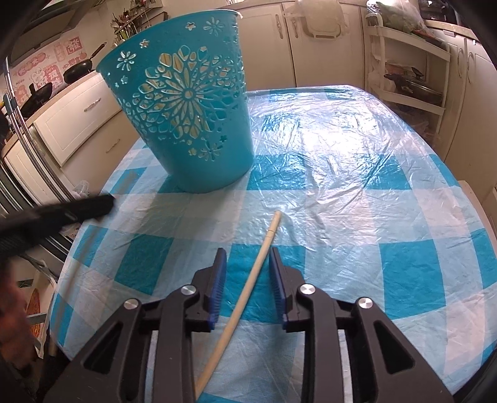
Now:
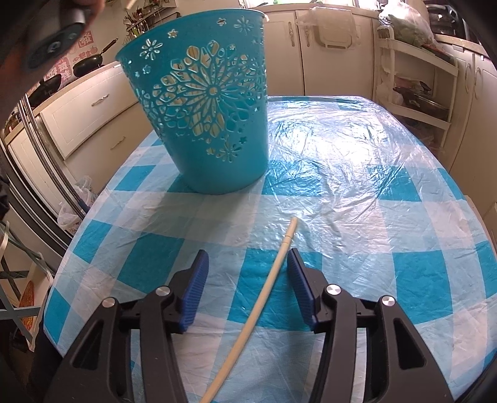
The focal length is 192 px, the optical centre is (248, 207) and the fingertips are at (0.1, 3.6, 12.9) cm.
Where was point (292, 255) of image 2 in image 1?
[271, 252]
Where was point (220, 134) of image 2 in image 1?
[200, 134]
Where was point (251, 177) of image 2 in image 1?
[236, 173]
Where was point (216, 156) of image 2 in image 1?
[198, 156]
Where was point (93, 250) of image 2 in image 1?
[91, 254]
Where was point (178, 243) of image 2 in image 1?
[168, 242]
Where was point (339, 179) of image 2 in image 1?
[324, 171]
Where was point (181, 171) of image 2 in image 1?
[169, 172]
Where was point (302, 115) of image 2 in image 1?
[289, 108]
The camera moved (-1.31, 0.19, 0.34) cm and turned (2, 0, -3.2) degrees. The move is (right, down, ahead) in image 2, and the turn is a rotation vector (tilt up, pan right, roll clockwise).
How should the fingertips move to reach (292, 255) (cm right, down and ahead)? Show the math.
In image 1: (271, 252)
Lens distortion: small
With the camera's turn undone = (271, 252) rotated by (-2, 0, 3.2) degrees = (268, 260)
Shift in x = 268 - 292 = -24 px
Pixels from centre = 268 - 248 = 20 px
Depth = (focal length × move right - pixels from centre × move ahead) / shift = (192 × (-1.31) - 20 × 0.34) / (-24) = (-251.52 - 6.8) / (-24) = -258.32 / (-24) = 10.8 cm
Right of the camera ≈ 2.6 cm
Down from the camera ≈ 2.8 cm
From the fingertips = (right, down, depth) - fingertips = (2.6, 2.8, 10.8) - (0.1, 3.6, 12.9) = (2.5, -0.8, -2.1) cm
Between the fingers? maybe
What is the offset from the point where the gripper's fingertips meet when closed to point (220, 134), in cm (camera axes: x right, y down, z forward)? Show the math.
In image 1: (200, 134)
Lens distortion: too large to triangulate
Depth by eye ≈ 13.8 cm
Right of the camera ≈ -2.1 cm
Down from the camera ≈ -5.7 cm
From the fingertips = (right, down, depth) - fingertips = (-2.1, -5.7, 13.8) - (0.1, 3.6, 12.9) = (-2.2, -9.3, 0.9) cm
Between the fingers? no
